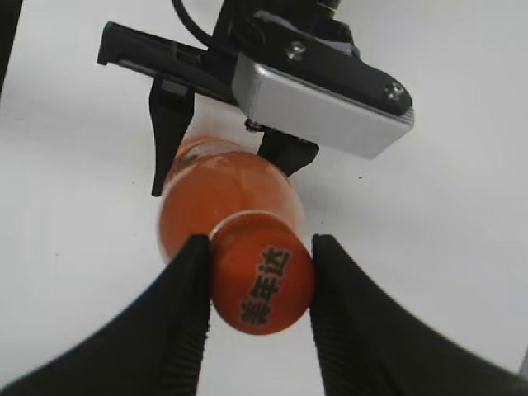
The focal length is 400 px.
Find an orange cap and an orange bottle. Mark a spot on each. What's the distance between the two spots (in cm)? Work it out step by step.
Orange cap: at (262, 276), depth ≈ 10.4 cm
Orange bottle: at (224, 193), depth ≈ 14.1 cm
Offset across the image ≈ 2.5 cm
Depth offset = 14.1 − 10.4 = 3.7 cm
Total distance = √(offset across the image² + depth offset²) = √(2.5² + 3.7²) = 4.5 cm
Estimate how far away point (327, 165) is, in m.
0.36
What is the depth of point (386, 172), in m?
0.38
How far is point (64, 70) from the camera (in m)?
0.30
